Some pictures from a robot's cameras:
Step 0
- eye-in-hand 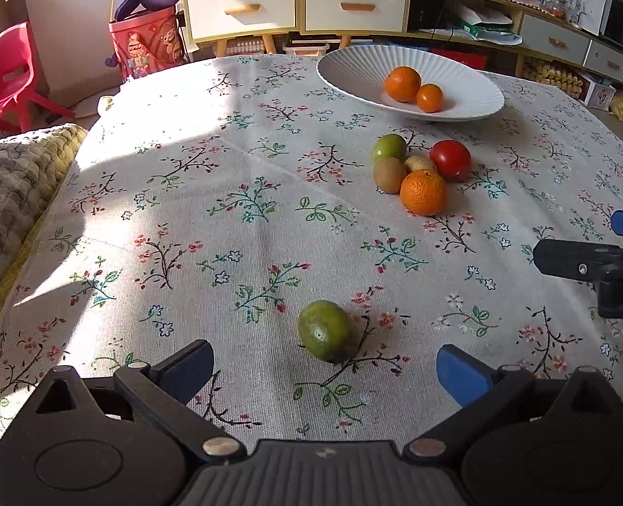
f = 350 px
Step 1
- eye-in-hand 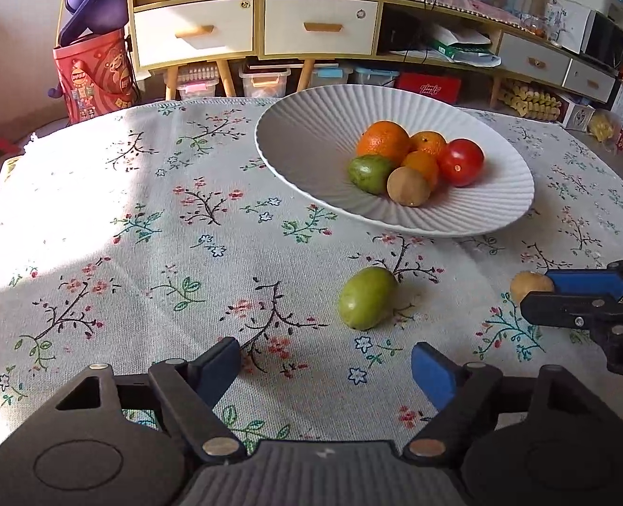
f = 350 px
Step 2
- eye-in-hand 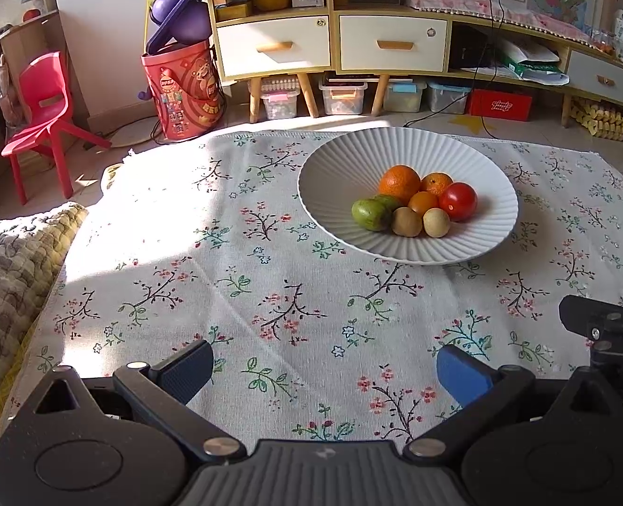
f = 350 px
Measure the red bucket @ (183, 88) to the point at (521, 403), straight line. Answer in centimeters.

About 128.1 centimetres.

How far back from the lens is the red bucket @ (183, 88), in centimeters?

107.6 centimetres from the camera.

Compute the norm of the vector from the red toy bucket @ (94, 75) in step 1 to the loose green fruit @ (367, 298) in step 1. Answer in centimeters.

Somewhere around 113.2 centimetres.

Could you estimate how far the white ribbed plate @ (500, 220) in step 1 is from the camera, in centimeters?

Close to 18.6 centimetres.

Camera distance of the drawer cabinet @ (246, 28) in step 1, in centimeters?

Depth: 88.8 centimetres.

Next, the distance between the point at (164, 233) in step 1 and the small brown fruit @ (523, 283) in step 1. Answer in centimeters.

I get 21.7 centimetres.

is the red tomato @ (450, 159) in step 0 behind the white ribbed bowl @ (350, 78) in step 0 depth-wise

nope

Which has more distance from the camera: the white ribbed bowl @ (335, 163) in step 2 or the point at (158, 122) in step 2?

Probably the point at (158, 122) in step 2.

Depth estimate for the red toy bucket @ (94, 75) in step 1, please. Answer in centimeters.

Close to 83.4 centimetres.

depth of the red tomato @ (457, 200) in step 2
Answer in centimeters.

That's 28.8 centimetres.

